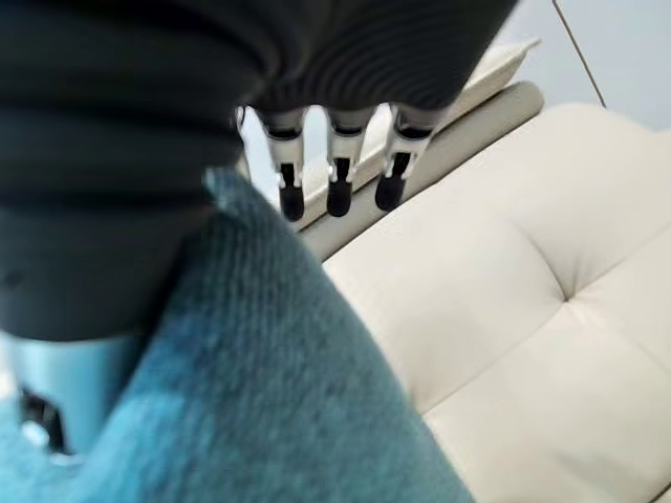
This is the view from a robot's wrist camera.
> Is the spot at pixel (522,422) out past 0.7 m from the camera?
no
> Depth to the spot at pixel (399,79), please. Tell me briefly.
The spot at pixel (399,79) sits about 0.074 m away.
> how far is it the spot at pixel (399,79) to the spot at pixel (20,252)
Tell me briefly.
About 0.078 m, straight-line.
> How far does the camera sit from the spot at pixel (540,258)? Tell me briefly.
Approximately 0.466 m.
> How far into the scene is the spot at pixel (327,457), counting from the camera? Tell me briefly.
Around 0.068 m.
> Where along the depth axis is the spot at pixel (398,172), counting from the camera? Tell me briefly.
That's 0.151 m.
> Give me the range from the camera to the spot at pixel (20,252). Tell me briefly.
That's 0.050 m.
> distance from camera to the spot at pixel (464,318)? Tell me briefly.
0.450 m, roughly.
